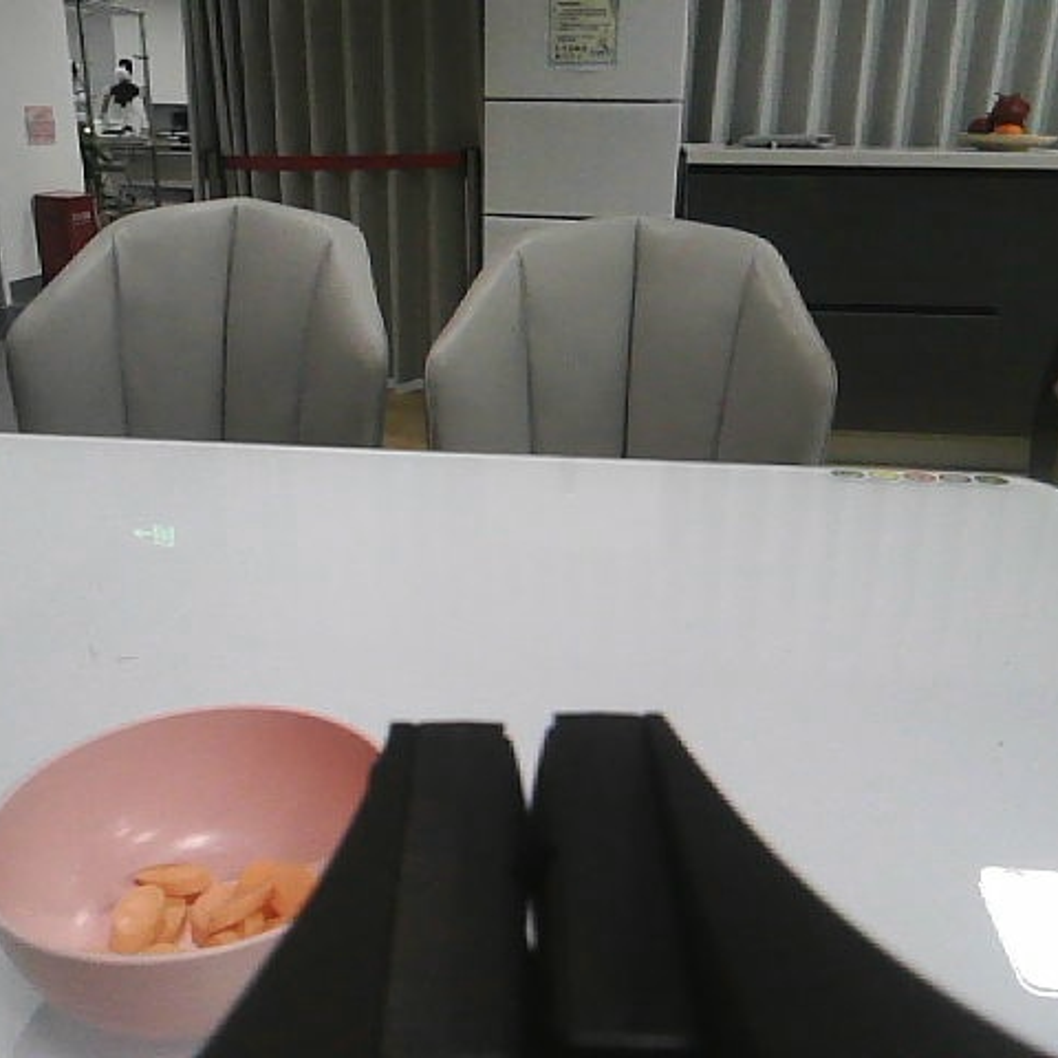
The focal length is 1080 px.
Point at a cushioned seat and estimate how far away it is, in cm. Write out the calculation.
Position in the image: (212, 320)
Edge pixels: (26, 311), (383, 326)
Span in the image = sqrt((383 - 26)^2 + (326 - 311)^2) = 357 px
True span ≈ 43.9 cm
Distance = focal length * true span / span in the image = 1080 * 43.9 / 357 = 132.8 cm
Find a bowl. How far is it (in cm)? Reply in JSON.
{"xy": [223, 787], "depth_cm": 41.3}
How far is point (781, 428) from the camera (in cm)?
123.6
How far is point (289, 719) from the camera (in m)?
0.416
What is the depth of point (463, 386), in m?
1.272
